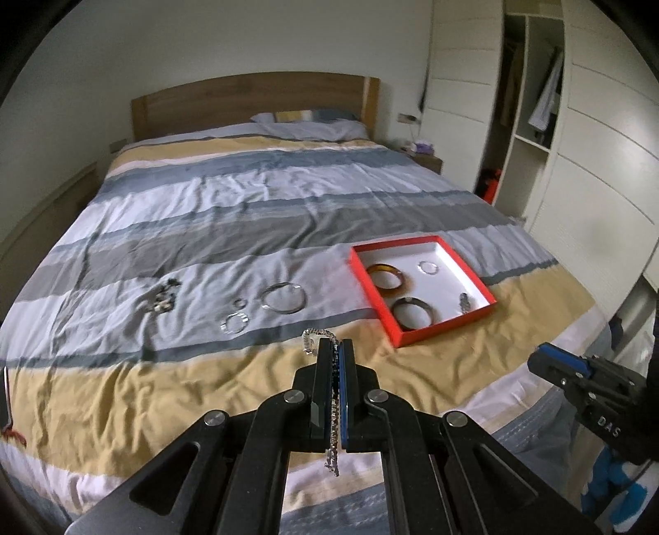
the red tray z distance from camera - 43 centimeters
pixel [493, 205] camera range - 148 centimeters
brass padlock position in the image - not in view
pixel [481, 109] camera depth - 122 centimeters
